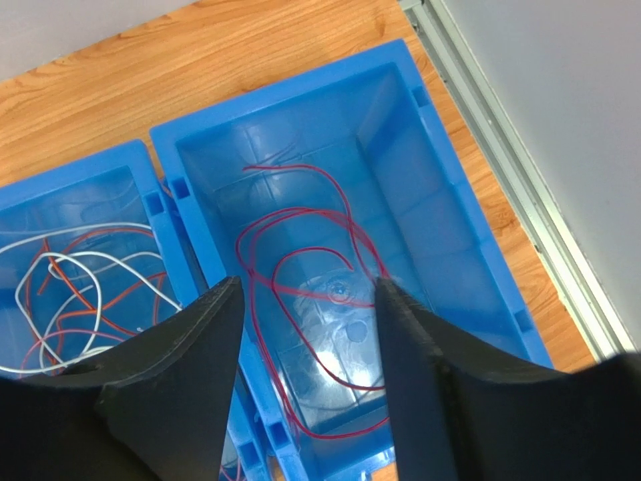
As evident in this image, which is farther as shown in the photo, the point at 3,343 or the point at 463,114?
the point at 463,114

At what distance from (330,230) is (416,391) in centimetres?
25.3

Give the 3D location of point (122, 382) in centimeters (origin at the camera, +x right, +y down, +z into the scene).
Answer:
(-2.8, 2.0, 6.0)

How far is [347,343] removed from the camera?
1.080 ft

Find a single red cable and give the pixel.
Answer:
[317,248]

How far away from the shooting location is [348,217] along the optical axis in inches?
13.45

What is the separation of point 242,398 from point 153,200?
0.365ft

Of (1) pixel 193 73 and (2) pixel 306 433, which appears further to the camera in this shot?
(1) pixel 193 73

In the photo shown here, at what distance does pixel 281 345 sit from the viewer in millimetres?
324

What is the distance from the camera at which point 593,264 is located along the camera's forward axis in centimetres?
40.6

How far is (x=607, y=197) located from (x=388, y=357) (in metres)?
0.325

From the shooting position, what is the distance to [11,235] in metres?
0.242

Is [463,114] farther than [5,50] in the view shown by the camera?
Yes

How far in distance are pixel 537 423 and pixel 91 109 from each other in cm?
37.3

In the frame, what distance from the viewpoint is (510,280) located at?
0.234 meters

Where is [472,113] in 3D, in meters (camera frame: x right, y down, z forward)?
(0.134, -0.112, 0.381)

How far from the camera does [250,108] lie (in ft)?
0.757

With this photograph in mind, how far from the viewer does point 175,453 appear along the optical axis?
0.077 m
